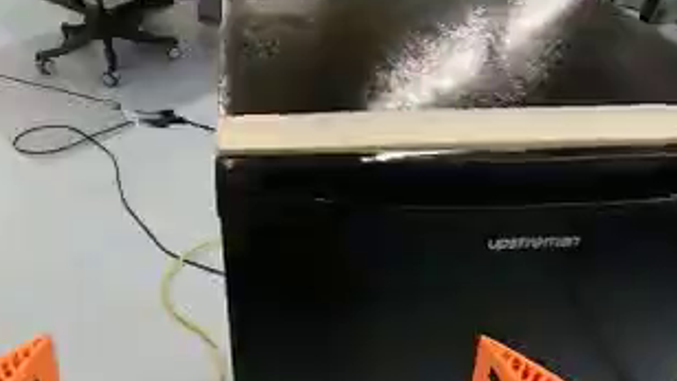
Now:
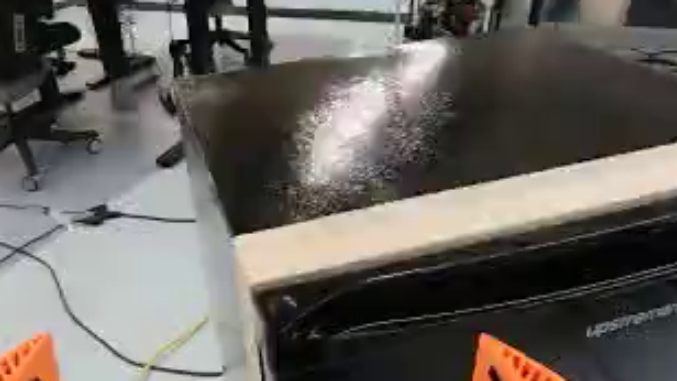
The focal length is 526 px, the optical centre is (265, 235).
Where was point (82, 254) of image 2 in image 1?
[143, 150]
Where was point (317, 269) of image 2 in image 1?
[279, 148]
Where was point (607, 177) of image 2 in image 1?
[557, 121]
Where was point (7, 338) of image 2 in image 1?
[68, 211]
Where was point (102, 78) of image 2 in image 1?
out of view
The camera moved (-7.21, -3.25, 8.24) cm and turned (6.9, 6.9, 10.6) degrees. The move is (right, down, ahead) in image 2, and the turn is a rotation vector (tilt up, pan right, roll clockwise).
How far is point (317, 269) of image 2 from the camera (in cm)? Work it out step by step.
Same point in image 1: (279, 148)
Lens distortion: small
With the camera's turn undone = (279, 148) rotated by (-6.9, -6.9, -10.6) degrees = (206, 216)
Shift in x = 206 - 317 = -111 px
Pixels from centre = 206 - 265 = -59 px
Depth = (focal length * move right - pixels from centre * move ahead) / shift = (526 * (-7.21) - (-59) * 8.24) / (-111) = (-3792.46 - (-486.16)) / (-111) = -3306.3 / (-111) = 29.8 cm
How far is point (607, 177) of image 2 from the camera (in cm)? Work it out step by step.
Same point in image 1: (557, 121)
Lens distortion: small
With the camera's turn undone = (557, 121) rotated by (-6.9, -6.9, -10.6) degrees = (456, 148)
Shift in x = 456 - 607 = -151 px
Pixels from centre = 456 - 265 = 191 px
Depth = (focal length * move right - pixels from centre * move ahead) / shift = (526 * (-7.21) - 191 * 8.24) / (-151) = (-3792.46 - 1573.84) / (-151) = -5366.3 / (-151) = 35.5 cm
